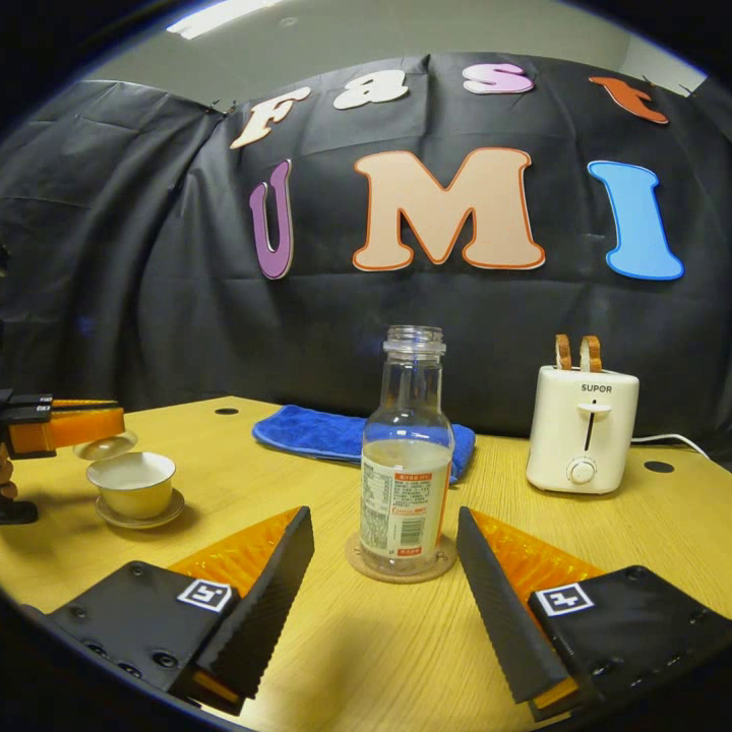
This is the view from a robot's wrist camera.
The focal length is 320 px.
narrower than 10 centimetres, the bottle? Write 1 for yes and 0 for no. 1
The coaster — depth (cm)? roughly 18.7 centimetres
